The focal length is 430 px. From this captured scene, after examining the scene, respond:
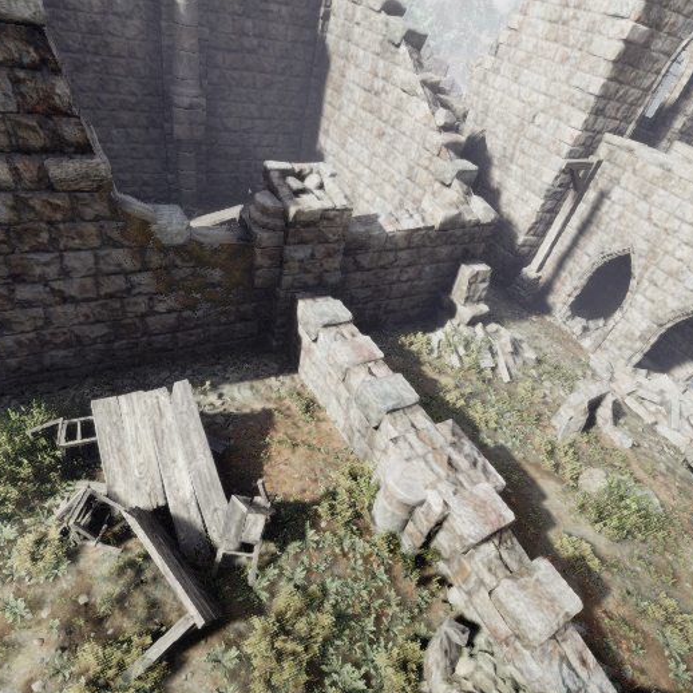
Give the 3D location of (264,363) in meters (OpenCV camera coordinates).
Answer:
(-1.82, 0.39, 9.45)

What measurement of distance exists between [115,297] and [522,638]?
7.88 metres

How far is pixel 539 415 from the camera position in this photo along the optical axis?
977cm

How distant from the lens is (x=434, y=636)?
17.7ft

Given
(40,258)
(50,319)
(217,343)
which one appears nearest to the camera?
(40,258)

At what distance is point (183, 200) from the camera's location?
624 inches

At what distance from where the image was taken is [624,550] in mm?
7170

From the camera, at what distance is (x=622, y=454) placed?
9061mm

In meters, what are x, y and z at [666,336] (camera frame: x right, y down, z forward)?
(11.03, -0.32, 14.72)

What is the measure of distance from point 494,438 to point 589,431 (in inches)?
95.9

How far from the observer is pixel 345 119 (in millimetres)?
14652

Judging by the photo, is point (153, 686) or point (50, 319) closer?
point (153, 686)

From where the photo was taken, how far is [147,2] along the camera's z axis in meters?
12.5

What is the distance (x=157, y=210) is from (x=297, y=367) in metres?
4.02

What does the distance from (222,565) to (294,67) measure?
1593cm

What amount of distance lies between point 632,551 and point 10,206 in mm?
10941

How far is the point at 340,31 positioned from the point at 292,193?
30.7ft

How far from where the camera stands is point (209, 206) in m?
16.3

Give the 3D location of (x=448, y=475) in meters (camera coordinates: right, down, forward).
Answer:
(1.45, 1.84, 6.01)

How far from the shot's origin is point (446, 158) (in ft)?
36.8

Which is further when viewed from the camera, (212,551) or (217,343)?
(217,343)

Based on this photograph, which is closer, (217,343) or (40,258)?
(40,258)

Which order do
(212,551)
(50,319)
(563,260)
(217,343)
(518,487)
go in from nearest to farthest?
(212,551)
(50,319)
(518,487)
(217,343)
(563,260)
